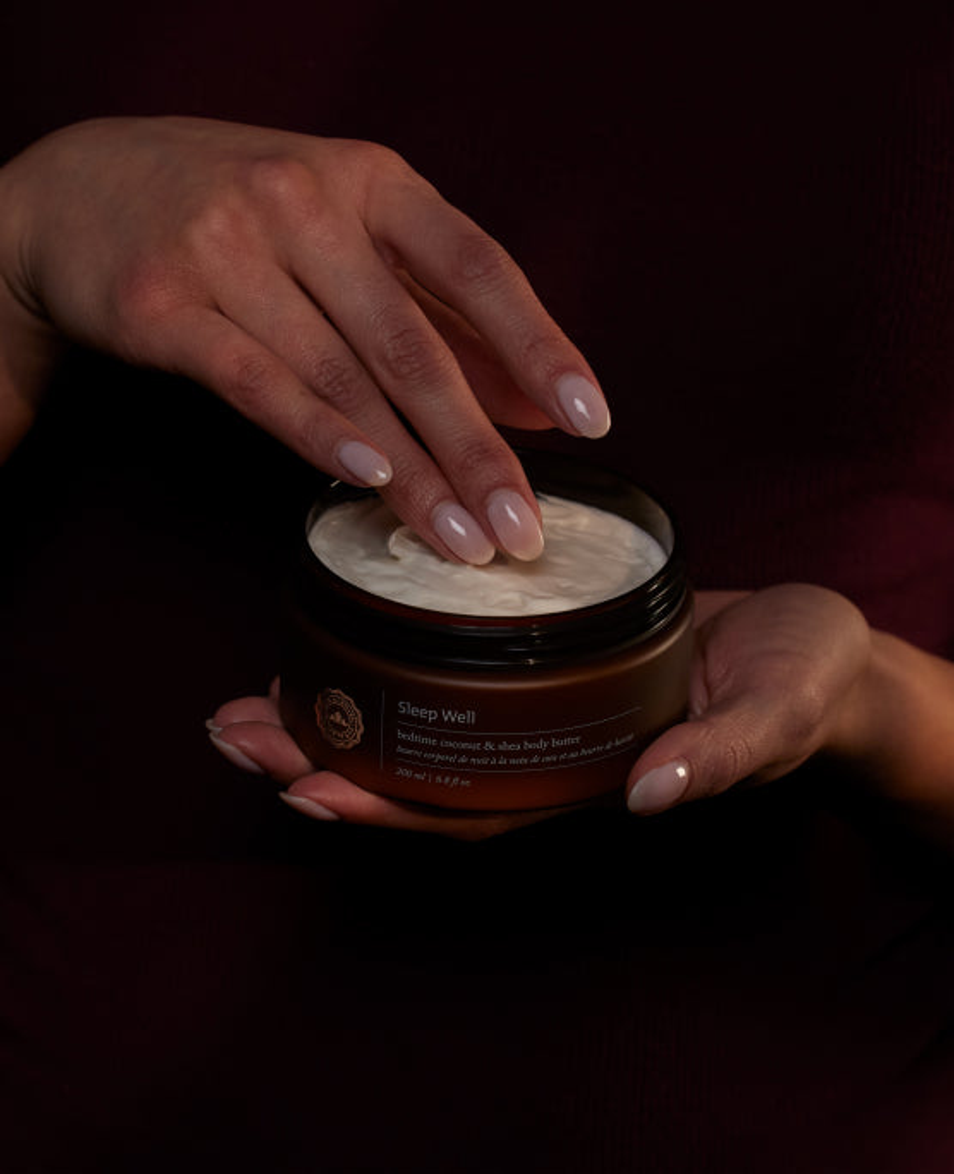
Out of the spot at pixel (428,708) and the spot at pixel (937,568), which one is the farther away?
spot at pixel (937,568)
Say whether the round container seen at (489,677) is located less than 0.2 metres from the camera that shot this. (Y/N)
N.
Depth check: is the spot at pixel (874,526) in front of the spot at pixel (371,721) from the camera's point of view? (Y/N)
N.
